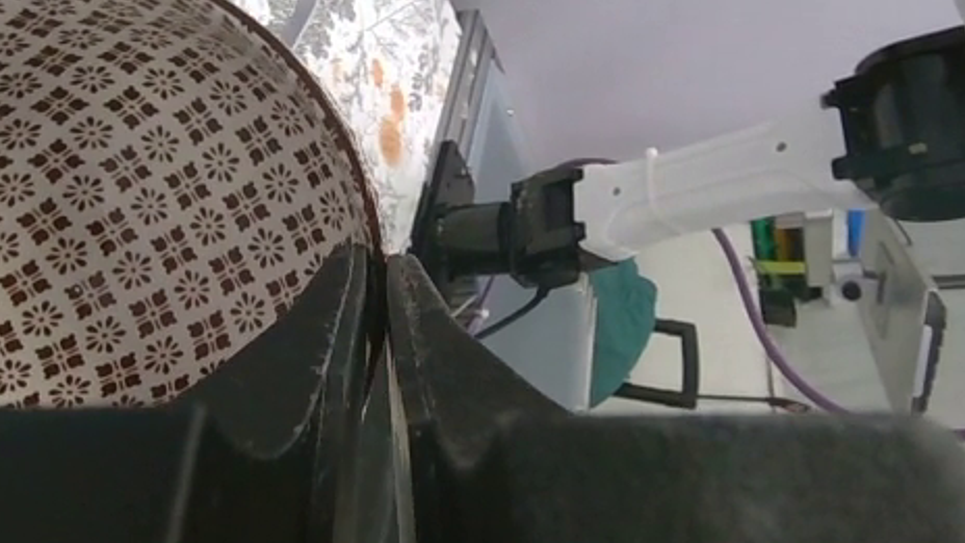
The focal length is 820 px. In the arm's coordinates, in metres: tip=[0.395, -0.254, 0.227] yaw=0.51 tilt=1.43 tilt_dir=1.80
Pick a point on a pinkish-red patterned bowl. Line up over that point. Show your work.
Pinkish-red patterned bowl: at (115, 173)
Going straight down, the gripper lands at: (1, 312)
Gap right in the picture ≈ 0.005 m
Gap up in the picture ≈ 0.032 m
Picture right, in the arm's axes = (cos(yaw), sin(yaw)) = (cos(0.51), sin(0.51)) = (0.873, 0.488)
Picture up, in the arm's axes = (-sin(yaw), cos(yaw)) = (-0.488, 0.873)
Move = gap right × picture right + gap up × picture up = 0.005 × (0.873, 0.488) + 0.032 × (-0.488, 0.873) = (-0.011, 0.030) m
Goal = tip + move = (0.395, -0.254) + (-0.011, 0.030) = (0.384, -0.224) m
Distance to move = √((-0.011)² + 0.030²) = 0.032 m
Lined up before moving (within 0.02 m)? 0.032 ≥ 0.02, so no
